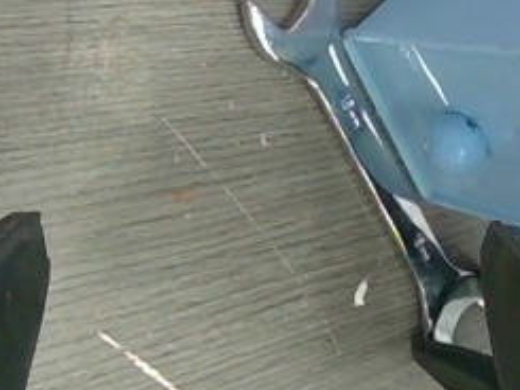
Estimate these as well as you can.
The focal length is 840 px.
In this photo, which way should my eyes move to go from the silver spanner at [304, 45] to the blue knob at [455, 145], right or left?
right

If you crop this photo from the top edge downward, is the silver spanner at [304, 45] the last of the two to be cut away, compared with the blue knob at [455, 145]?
no

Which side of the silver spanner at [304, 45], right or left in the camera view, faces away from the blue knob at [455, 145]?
left

